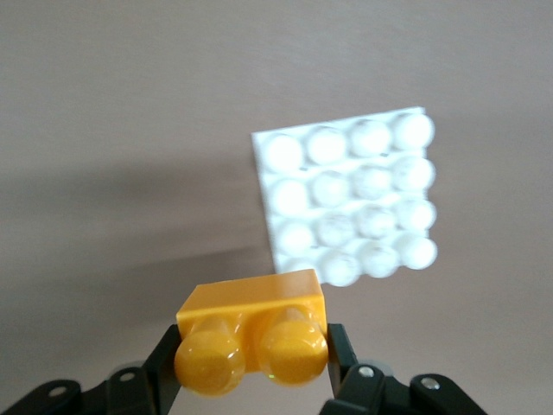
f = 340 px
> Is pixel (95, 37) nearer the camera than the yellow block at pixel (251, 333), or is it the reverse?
The yellow block at pixel (251, 333) sits closer.
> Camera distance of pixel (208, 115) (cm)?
23.3 centimetres, roughly.
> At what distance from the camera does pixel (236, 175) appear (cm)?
The camera is 24.8 centimetres from pixel (236, 175).
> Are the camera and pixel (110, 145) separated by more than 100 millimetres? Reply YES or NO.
YES.
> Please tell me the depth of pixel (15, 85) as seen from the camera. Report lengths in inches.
The camera is 8.3 inches from pixel (15, 85).
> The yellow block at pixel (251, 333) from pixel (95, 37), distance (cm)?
approx 20.5 centimetres
